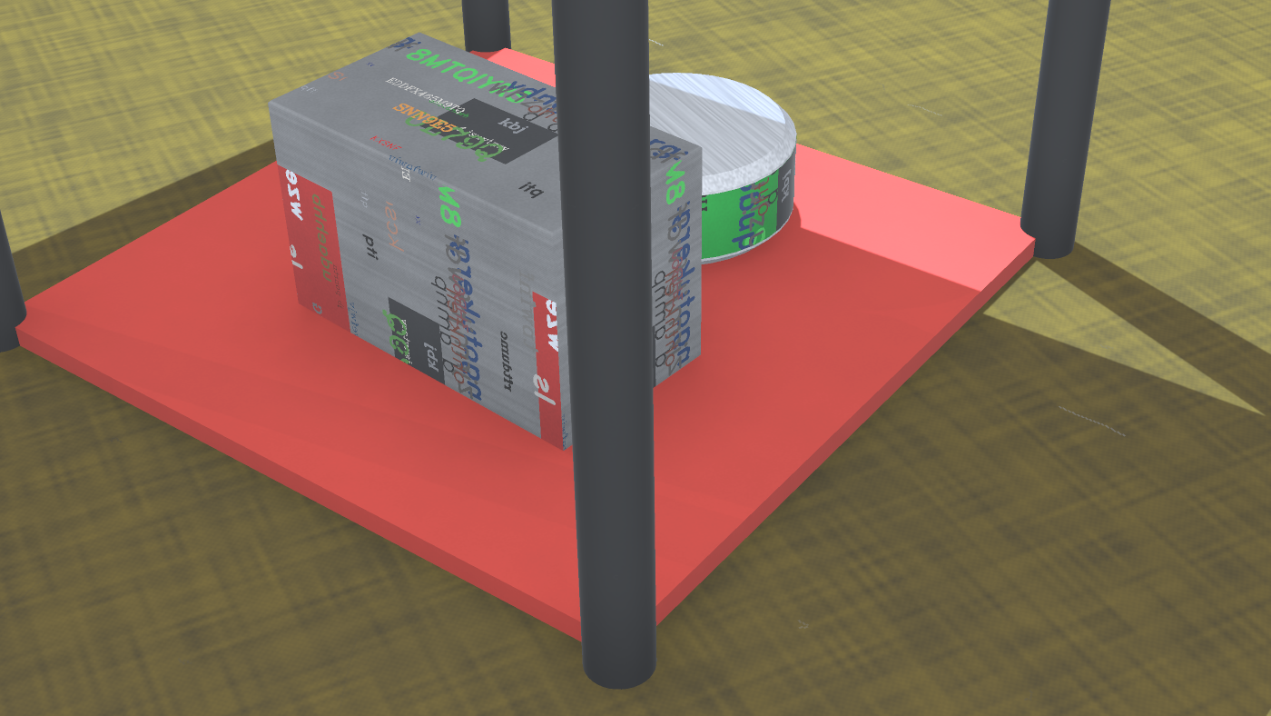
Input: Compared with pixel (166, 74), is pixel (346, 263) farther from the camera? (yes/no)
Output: No
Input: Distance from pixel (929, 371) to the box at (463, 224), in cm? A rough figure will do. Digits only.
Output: 16
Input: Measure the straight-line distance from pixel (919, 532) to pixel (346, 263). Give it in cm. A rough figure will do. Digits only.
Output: 20
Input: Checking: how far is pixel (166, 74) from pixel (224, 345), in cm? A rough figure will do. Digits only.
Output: 22
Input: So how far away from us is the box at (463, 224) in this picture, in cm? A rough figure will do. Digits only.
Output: 51
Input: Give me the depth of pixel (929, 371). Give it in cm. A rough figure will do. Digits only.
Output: 57
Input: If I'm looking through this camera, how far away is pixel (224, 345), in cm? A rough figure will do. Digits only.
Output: 58
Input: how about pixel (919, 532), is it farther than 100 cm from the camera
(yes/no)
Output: No
